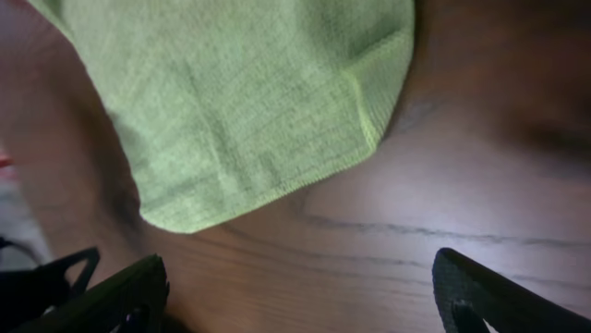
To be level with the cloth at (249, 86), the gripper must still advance 4.5 in.
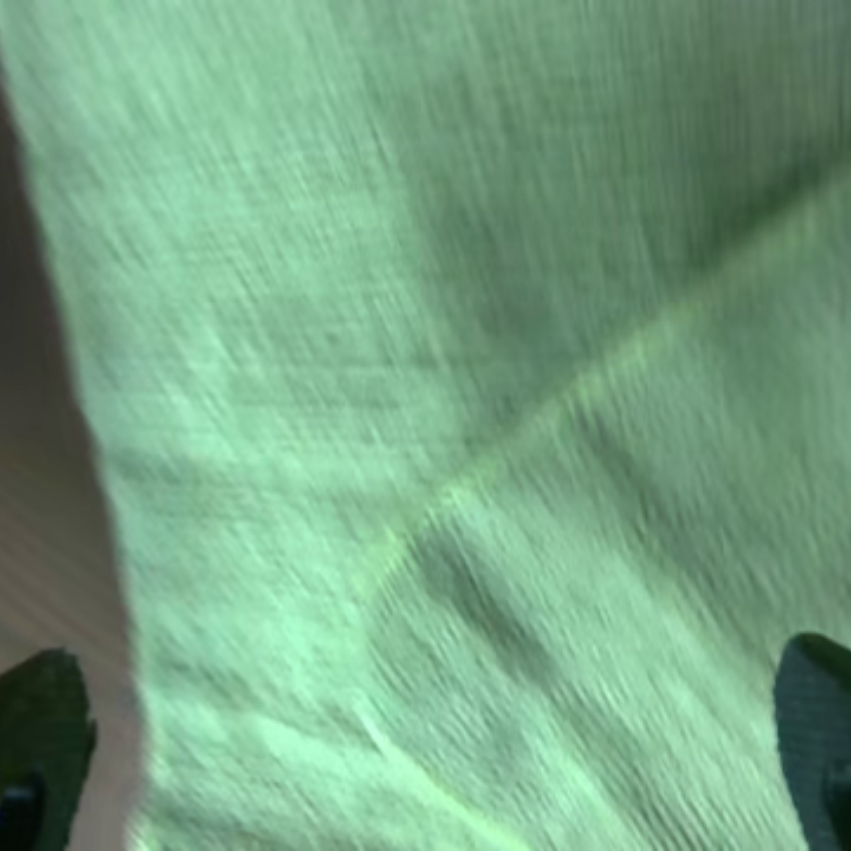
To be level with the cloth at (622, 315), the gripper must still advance 1.7 in.
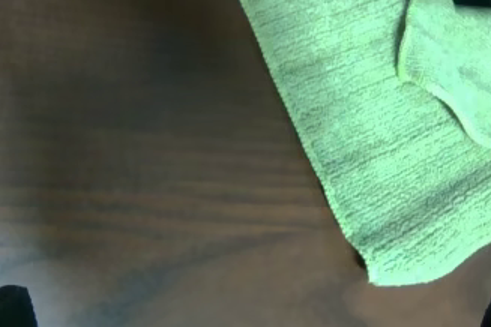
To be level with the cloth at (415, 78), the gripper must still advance 7.9 in.
